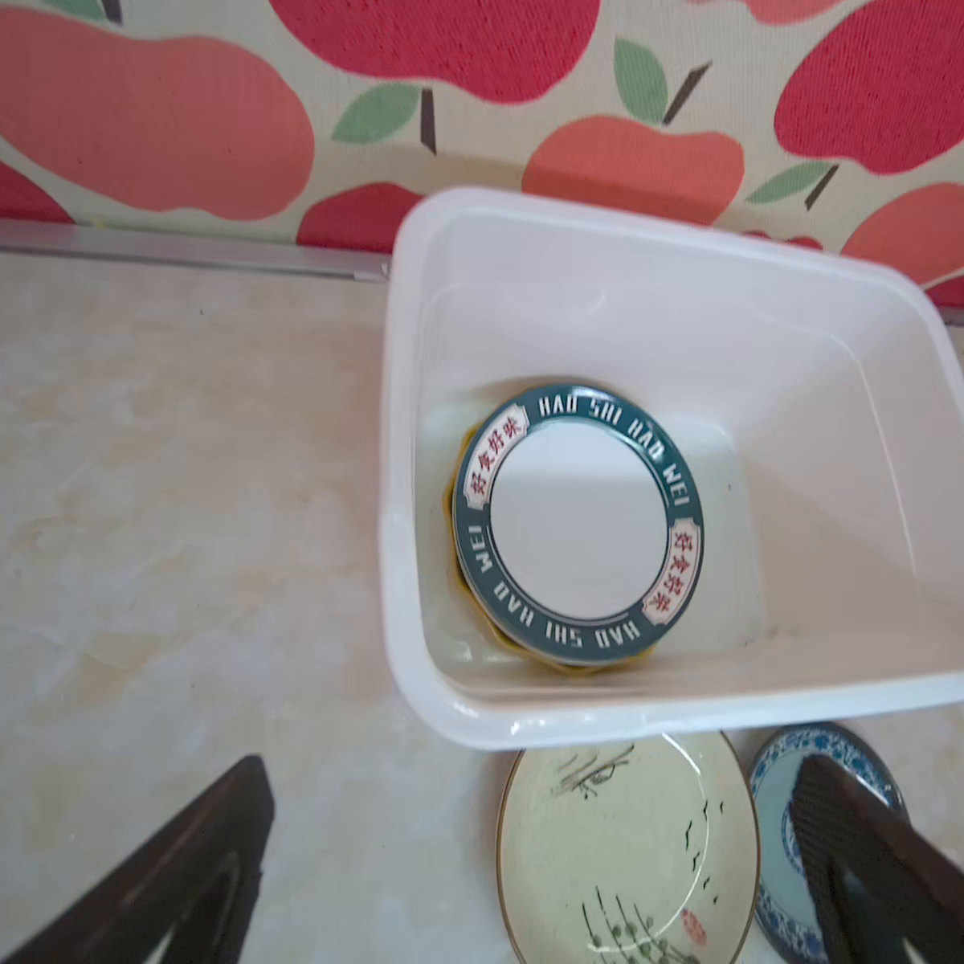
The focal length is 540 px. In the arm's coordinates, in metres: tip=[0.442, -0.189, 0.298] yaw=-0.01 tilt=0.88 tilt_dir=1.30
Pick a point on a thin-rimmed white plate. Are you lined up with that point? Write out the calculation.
Thin-rimmed white plate: pixel (629, 841)
Going straight down, the gripper lands at: (446, 737)
Gap right in the image ≈ 0.150 m
Gap up in the image ≈ -0.071 m
Image right, in the arm's axes = (cos(yaw), sin(yaw)) = (cos(-0.01), sin(-0.01)) = (1.000, -0.010)
Image up, in the arm's axes = (-sin(yaw), cos(yaw)) = (0.010, 1.000)
Move = gap right · image right + gap up · image up = 0.150 · (1.000, -0.010) + (-0.071) · (0.010, 1.000) = (0.149, -0.072) m
Goal = tip + move = (0.442, -0.189) + (0.149, -0.072) = (0.591, -0.261) m
Distance to move = √(0.149² + (-0.072)²) = 0.165 m
Lined up (within 0.02 m)? 0.165 ≥ 0.02, so no
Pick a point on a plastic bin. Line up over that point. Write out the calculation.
Plastic bin: pixel (784, 353)
Going straight down, the gripper lands at: (446, 737)
Gap right in the image ≈ 0.238 m
Gap up in the image ≈ 0.228 m
Image right, in the arm's axes = (cos(yaw), sin(yaw)) = (cos(-0.01), sin(-0.01)) = (1.000, -0.010)
Image up, in the arm's axes = (-sin(yaw), cos(yaw)) = (0.010, 1.000)
Move = gap right · image right + gap up · image up = 0.238 · (1.000, -0.010) + 0.228 · (0.010, 1.000) = (0.240, 0.226) m
Goal = tip + move = (0.442, -0.189) + (0.240, 0.226) = (0.682, 0.037) m
Distance to move = √(0.240² + 0.226²) = 0.330 m
Lined up before moving (within 0.02 m)? 0.330 ≥ 0.02, so no
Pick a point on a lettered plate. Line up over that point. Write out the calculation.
Lettered plate: pixel (575, 507)
Going straight down, the gripper lands at: (446, 737)
Gap right in the image ≈ 0.117 m
Gap up in the image ≈ 0.140 m
Image right, in the arm's axes = (cos(yaw), sin(yaw)) = (cos(-0.01), sin(-0.01)) = (1.000, -0.010)
Image up, in the arm's axes = (-sin(yaw), cos(yaw)) = (0.010, 1.000)
Move = gap right · image right + gap up · image up = 0.117 · (1.000, -0.010) + 0.140 · (0.010, 1.000) = (0.118, 0.139) m
Goal = tip + move = (0.442, -0.189) + (0.118, 0.139) = (0.560, -0.050) m
Distance to move = √(0.118² + 0.139²) = 0.182 m
Lined up before moving (within 0.02 m)? 0.182 ≥ 0.02, so no
